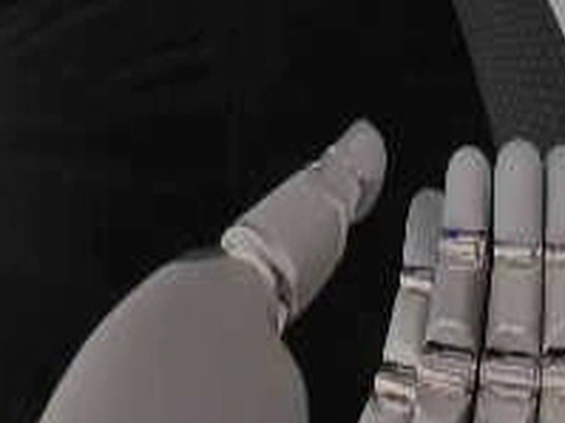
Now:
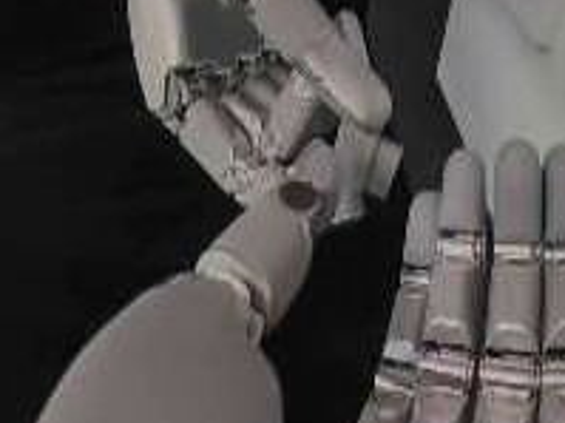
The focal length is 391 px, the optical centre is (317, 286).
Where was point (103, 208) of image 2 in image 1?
[137, 68]
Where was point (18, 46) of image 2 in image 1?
out of view
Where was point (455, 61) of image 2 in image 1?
out of view
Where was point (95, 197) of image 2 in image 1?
[128, 60]
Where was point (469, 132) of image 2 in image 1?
out of view
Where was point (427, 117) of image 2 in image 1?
out of view
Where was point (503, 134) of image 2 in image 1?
out of view
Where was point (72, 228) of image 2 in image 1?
[108, 94]
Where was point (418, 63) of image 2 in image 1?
out of view
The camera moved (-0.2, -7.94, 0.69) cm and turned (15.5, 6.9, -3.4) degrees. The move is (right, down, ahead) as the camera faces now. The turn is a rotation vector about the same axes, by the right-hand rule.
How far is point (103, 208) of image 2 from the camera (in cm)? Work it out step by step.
Same point in image 1: (137, 68)
Lens distortion: too large to triangulate
Depth by eye: about 96.8 cm
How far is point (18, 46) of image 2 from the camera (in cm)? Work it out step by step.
Same point in image 1: out of view, so can't triangulate
Depth by eye: about 124.4 cm
